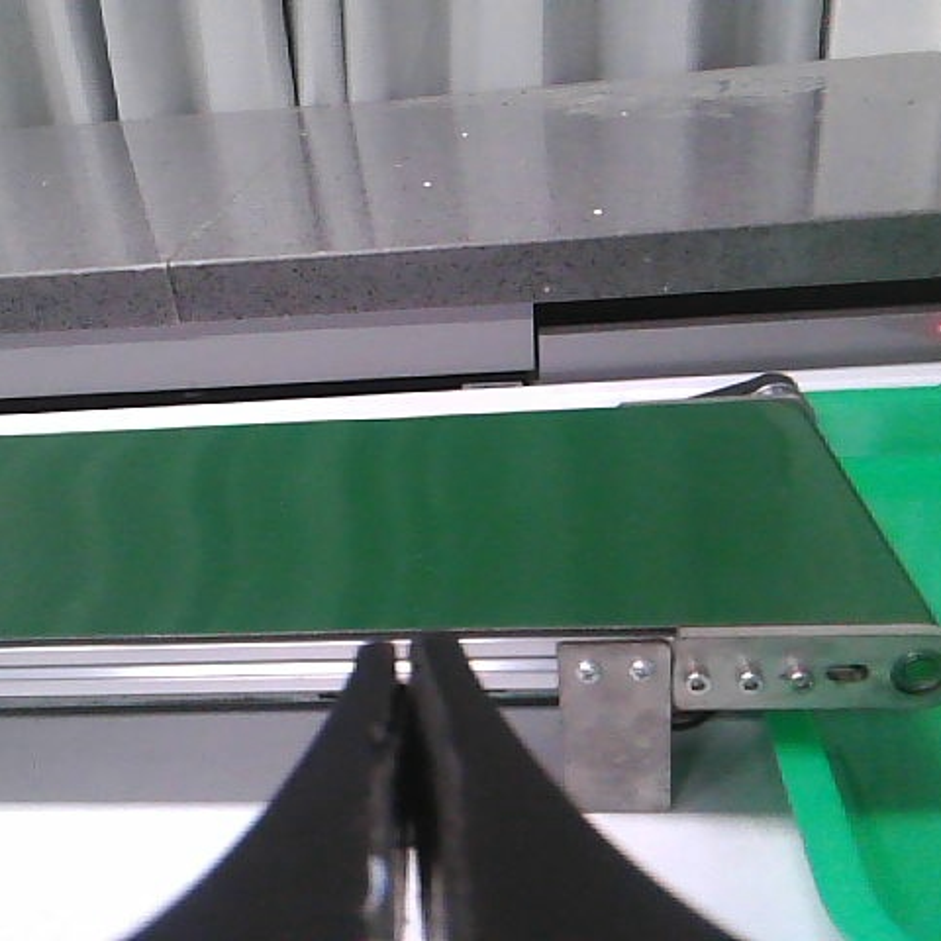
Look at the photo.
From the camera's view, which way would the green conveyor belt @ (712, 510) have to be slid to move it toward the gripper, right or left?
Left
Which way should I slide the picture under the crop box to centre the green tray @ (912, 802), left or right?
Left
